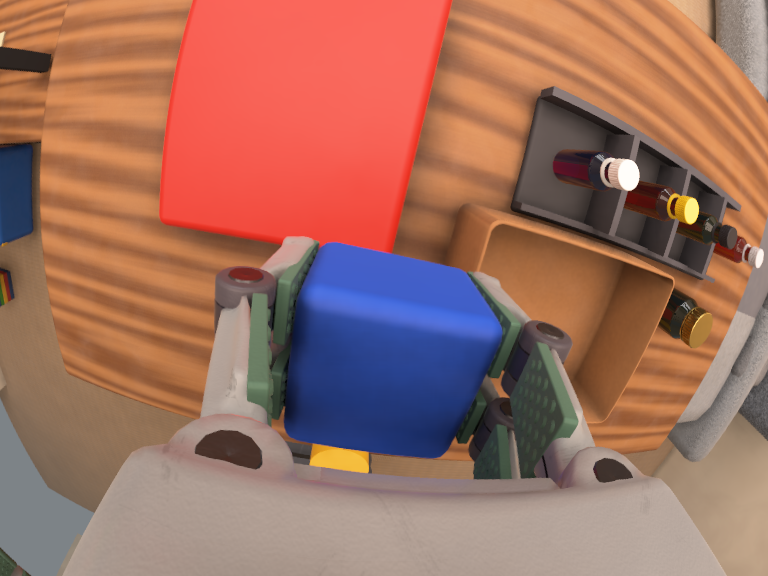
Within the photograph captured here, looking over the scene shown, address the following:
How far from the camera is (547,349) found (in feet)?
0.27

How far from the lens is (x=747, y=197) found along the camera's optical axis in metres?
0.32

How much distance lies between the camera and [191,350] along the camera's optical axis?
362mm

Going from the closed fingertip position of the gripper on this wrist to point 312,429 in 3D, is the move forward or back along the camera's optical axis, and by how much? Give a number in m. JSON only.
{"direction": "back", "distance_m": 0.024}

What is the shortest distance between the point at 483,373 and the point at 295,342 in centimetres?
5.5

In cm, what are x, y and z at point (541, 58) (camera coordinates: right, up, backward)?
(15.3, 22.3, -26.3)

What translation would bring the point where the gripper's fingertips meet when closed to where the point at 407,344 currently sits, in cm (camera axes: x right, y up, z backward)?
(0.7, 0.1, 3.6)

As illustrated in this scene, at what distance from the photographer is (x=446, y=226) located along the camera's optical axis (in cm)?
32.4

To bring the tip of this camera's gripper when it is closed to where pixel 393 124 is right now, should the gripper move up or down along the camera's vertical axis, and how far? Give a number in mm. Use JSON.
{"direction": "up", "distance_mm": 142}

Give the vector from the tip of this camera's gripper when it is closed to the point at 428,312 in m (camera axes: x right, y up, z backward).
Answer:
(0.012, 0.010, 0.036)

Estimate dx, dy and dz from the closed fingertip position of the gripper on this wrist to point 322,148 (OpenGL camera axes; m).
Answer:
(-0.047, 0.124, -0.124)

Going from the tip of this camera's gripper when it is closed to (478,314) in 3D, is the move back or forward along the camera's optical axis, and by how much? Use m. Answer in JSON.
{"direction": "back", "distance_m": 0.032}

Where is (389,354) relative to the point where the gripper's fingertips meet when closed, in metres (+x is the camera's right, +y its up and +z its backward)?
(0.002, -0.002, 0.035)

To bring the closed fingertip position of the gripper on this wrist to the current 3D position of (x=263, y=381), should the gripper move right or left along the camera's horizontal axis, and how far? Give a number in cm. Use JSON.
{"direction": "left", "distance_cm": 1.8}

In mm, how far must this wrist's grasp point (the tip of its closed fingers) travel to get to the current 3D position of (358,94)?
197

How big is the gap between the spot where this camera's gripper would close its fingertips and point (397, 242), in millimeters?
208

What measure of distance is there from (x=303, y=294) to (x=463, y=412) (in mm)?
62

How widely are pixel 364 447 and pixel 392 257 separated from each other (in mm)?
67

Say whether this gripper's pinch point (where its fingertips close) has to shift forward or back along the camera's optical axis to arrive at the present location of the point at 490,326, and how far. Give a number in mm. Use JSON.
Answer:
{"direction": "back", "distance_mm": 34}

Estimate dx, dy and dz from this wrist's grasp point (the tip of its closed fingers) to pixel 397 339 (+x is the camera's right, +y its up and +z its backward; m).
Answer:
(0.004, 0.002, 0.037)
